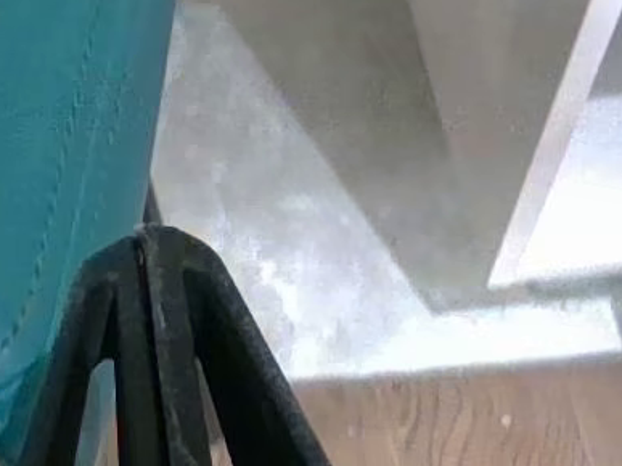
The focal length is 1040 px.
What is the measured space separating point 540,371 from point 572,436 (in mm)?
56

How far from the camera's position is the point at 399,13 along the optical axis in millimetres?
1082

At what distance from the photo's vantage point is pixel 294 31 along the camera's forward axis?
3.509 ft

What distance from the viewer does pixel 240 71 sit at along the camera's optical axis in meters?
1.040

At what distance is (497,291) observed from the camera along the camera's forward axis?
35.77 inches

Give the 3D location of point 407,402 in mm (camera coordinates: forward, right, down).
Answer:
(847, 71, 134)

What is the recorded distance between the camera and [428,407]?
846 mm

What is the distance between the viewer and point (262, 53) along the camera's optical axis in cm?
105.3

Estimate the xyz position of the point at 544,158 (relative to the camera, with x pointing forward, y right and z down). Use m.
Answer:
(0.742, 0.147, -0.048)

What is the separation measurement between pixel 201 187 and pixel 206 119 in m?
0.079

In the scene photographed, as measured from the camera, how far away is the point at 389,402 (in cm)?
84.6

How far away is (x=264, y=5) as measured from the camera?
1.088 m

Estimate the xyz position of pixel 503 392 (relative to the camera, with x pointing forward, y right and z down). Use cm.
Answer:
(85.7, 14.4, 12.6)

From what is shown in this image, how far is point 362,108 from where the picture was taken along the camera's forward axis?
1016 millimetres
